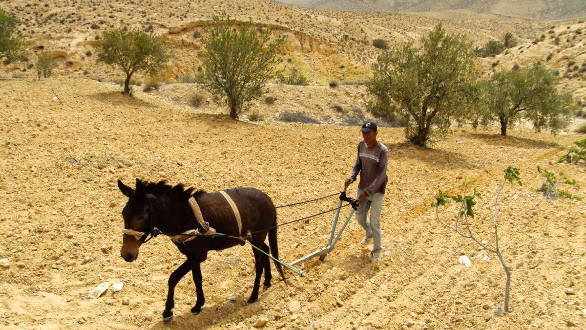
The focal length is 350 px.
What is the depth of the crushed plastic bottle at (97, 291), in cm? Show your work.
Opposite edges: (87, 298), (108, 283)
True span ~ 34.4 cm
Apparent span = sqrt((108 - 87)**2 + (298 - 283)**2) = 26 px
Depth = focal length * true span / apparent span = 350 * 34.4 / 26 = 463.1 cm
